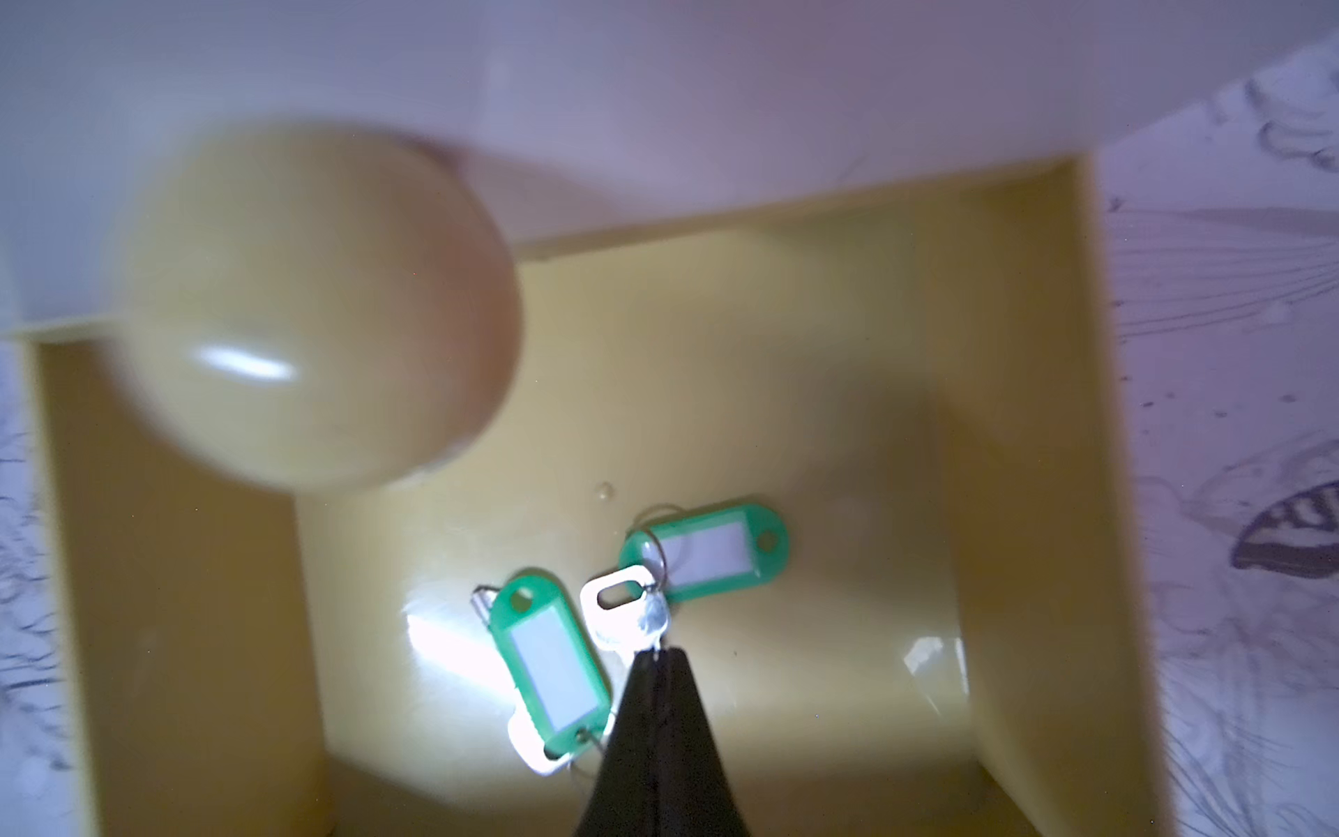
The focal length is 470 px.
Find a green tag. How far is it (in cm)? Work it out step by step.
Pixel: (727, 550)
Edges: (648, 567), (787, 536)
Apparent size = sqrt((787 - 648)^2 + (567 - 536)^2) = 142 px
Real size: about 4.0 cm
Distance from the camera = focal length * real size / apparent size = 470 * 4.0 / 142 = 13.2 cm
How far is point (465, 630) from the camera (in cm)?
13.6
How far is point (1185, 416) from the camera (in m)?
0.134
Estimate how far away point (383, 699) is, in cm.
13.7
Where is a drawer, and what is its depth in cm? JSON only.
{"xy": [848, 361], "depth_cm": 13.3}
